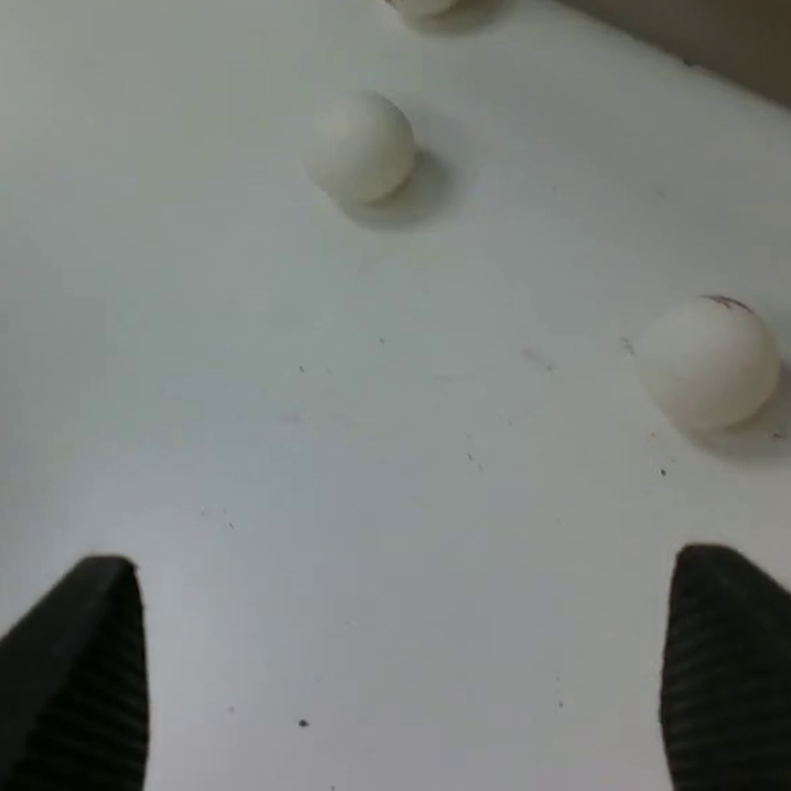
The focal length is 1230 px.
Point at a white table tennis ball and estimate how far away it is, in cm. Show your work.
Position in the image: (707, 346)
Endpoints: (662, 316), (757, 410)
Size in the image = sqrt((757 - 662)^2 + (410 - 316)^2) = 134 px
Actual size: about 3.8 cm
Depth = focal length * actual size / size in the image = 1230 * 3.8 / 134 = 34.9 cm
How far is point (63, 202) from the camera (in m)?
0.47
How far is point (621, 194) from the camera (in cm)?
43.2
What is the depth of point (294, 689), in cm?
35.1
